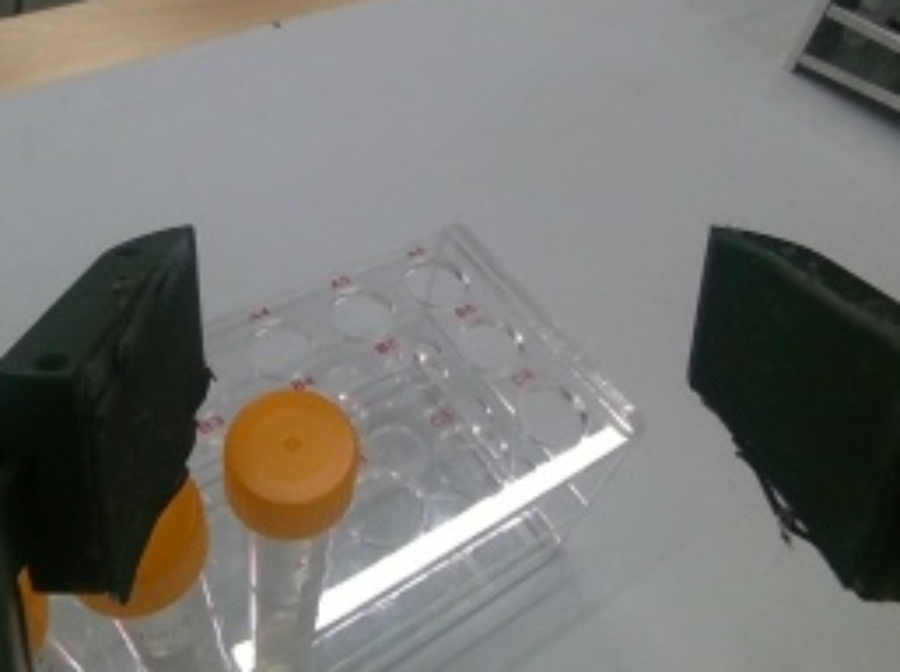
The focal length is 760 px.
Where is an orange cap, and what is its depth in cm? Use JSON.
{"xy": [292, 456], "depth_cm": 11.4}
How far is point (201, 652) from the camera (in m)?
0.146
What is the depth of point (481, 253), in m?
0.216
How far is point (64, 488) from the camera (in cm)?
6.7
